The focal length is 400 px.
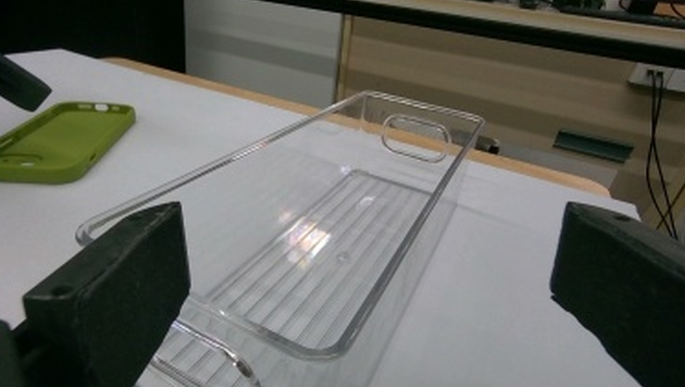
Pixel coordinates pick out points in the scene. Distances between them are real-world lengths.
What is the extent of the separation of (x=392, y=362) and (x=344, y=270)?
66 millimetres

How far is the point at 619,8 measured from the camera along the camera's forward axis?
1460 millimetres

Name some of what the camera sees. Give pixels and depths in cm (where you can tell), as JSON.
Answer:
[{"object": "green case", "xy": [52, 142], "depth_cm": 33.6}, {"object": "clear plastic tray", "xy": [359, 211]}]

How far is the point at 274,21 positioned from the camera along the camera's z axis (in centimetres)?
156.8

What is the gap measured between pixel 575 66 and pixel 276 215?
1.285 metres

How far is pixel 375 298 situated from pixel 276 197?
141mm

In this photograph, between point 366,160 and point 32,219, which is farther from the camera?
point 366,160

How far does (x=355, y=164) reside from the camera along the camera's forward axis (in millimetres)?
359

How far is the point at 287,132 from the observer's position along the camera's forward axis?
234mm

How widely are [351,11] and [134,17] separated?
88.3cm

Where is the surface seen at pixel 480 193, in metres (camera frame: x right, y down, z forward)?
(0.122, 0.000, 0.357)

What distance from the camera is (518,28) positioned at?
0.964 m

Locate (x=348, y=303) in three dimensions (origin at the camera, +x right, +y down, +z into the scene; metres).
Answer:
(0.003, 0.060, 0.217)

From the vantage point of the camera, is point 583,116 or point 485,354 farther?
point 583,116

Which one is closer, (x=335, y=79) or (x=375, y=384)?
(x=375, y=384)

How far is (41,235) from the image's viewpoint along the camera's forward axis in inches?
9.20

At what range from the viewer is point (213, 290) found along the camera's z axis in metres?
0.213

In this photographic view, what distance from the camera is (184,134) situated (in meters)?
0.391
